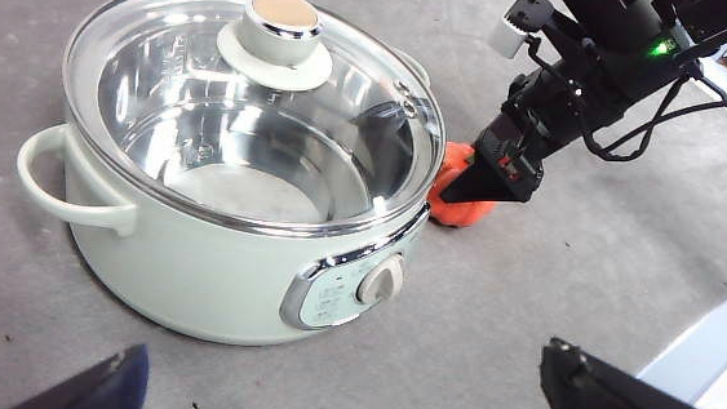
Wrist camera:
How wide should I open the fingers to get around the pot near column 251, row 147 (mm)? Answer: roughly 223 millimeters
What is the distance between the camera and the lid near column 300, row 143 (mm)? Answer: roughly 495 millimeters
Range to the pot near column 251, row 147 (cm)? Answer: roughly 50 centimeters
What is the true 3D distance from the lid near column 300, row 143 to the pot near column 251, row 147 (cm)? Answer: roughly 4 centimeters
